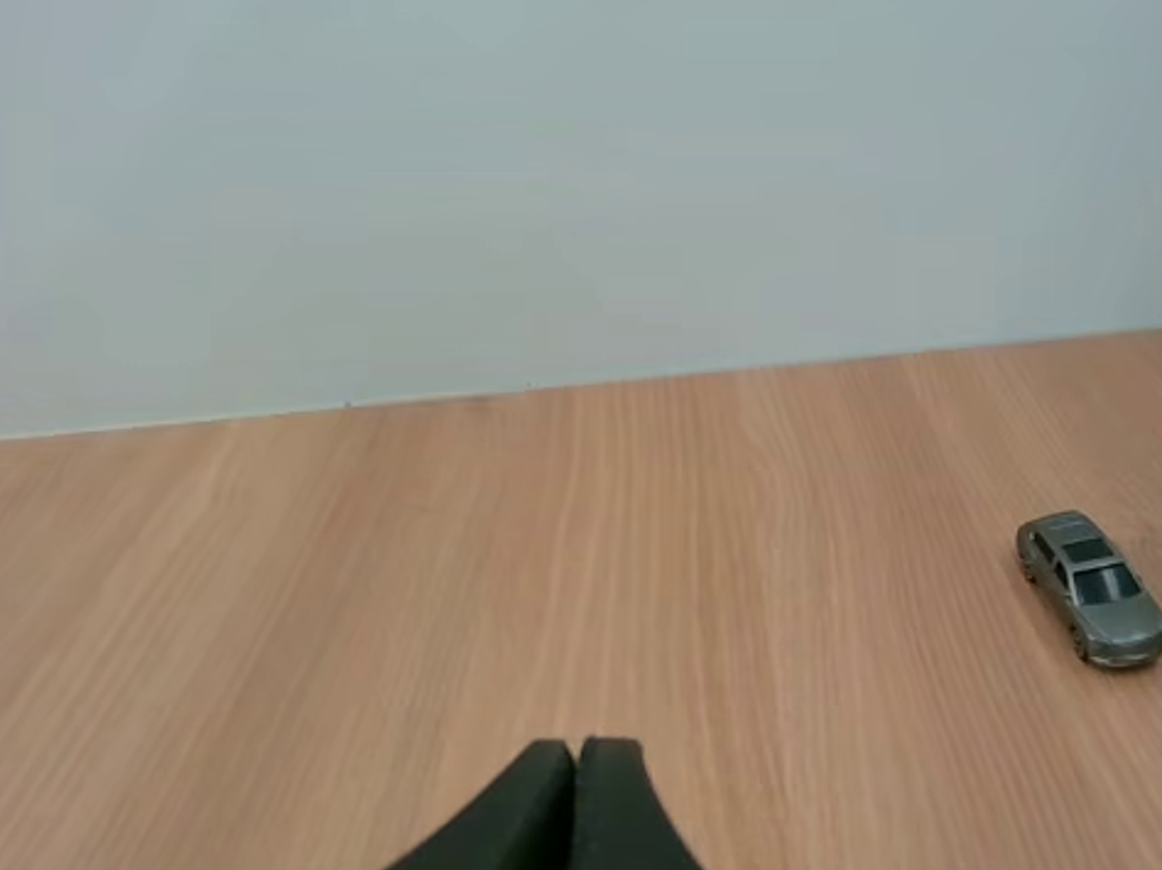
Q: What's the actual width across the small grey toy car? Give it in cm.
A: 2.7
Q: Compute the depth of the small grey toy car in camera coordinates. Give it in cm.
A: 28.7
